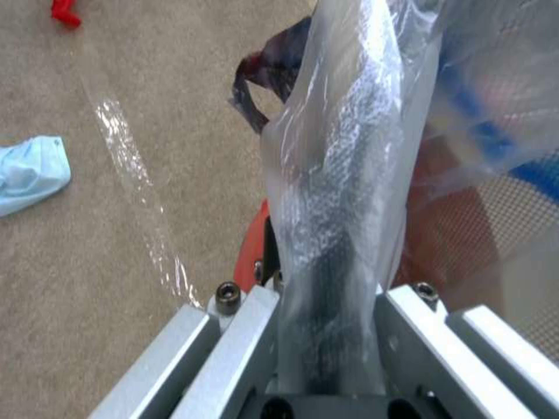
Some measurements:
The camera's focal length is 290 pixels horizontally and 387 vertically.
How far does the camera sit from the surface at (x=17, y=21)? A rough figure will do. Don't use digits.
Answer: Five hundred eleven millimetres
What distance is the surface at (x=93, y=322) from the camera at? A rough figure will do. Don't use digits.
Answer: Four hundred millimetres
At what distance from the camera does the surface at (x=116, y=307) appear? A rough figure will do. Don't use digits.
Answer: Four hundred fourteen millimetres
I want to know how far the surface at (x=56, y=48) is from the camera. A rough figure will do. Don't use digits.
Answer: Five hundred twelve millimetres
